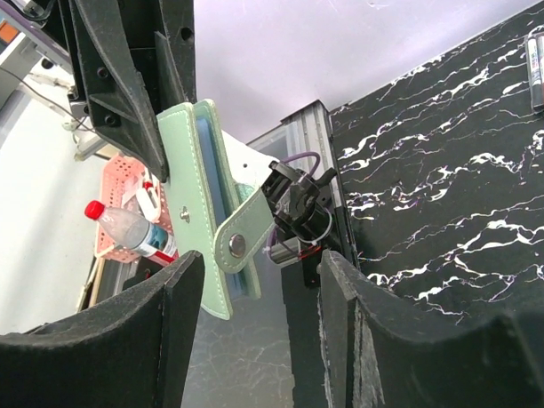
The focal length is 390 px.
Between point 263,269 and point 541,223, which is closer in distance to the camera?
point 541,223

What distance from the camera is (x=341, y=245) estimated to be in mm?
578

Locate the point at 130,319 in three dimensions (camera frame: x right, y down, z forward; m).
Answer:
(-0.029, 0.024, 0.079)

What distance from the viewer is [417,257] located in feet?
1.654

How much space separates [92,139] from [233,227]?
1.361 m

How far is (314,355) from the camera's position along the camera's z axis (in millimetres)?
517

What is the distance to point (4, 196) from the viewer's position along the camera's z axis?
2169mm

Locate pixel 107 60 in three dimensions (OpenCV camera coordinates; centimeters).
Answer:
(-8.6, -7.6, 20.5)

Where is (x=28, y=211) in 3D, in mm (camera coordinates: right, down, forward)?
(-1398, 41, 2224)

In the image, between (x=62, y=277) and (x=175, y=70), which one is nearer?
(x=175, y=70)

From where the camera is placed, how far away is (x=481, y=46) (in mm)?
629

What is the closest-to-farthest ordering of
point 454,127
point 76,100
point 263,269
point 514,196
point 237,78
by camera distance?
point 76,100 < point 514,196 < point 454,127 < point 263,269 < point 237,78

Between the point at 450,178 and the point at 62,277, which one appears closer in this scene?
the point at 450,178

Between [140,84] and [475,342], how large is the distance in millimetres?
208

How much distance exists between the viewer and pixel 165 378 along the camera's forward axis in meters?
0.094

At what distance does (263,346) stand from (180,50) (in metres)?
0.467

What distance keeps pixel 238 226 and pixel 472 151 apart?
47.4 cm

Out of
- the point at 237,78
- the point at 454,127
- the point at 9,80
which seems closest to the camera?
the point at 454,127

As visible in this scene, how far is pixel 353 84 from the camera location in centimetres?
77.0

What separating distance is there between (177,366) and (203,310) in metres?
0.617

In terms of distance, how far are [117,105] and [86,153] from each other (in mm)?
1316

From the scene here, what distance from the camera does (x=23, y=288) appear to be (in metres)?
2.050

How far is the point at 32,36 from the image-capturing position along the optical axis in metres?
0.629
